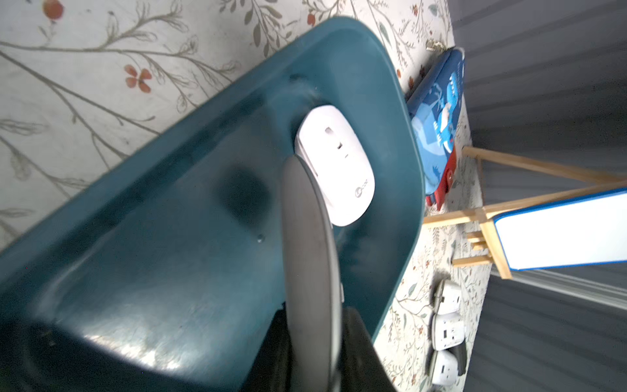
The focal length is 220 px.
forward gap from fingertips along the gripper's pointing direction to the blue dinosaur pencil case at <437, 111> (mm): 224
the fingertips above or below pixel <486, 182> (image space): below
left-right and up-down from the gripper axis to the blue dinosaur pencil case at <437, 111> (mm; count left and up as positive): (-154, +52)
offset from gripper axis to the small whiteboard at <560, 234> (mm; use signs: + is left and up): (-341, -93)
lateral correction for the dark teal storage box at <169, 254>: left
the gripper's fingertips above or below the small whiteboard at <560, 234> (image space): below
